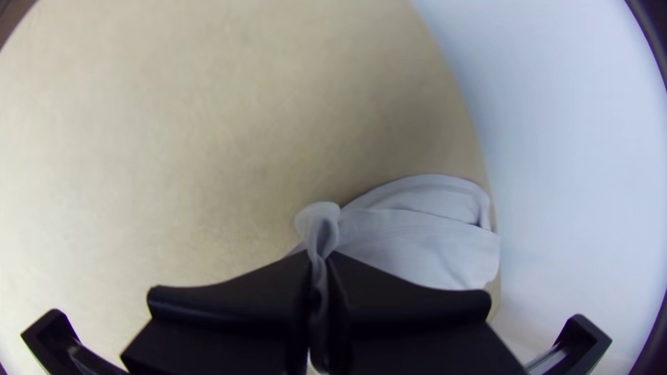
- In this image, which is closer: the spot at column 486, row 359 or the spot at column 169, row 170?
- The spot at column 486, row 359
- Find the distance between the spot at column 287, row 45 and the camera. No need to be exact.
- 141 mm
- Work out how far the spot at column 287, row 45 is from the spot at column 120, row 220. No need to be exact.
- 157 mm
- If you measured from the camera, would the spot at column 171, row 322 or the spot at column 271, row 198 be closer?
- The spot at column 171, row 322
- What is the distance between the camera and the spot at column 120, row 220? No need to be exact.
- 102 mm
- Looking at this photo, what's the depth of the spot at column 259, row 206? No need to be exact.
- 151 mm
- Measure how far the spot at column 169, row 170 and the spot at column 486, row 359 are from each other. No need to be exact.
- 157 mm
